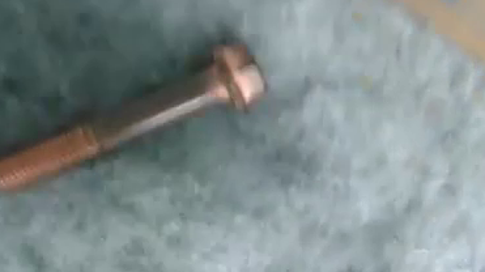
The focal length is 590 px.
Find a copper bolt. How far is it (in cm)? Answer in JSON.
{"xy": [233, 80], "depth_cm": 14.7}
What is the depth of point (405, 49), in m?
0.164
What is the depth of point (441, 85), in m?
0.167
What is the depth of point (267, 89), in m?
0.159
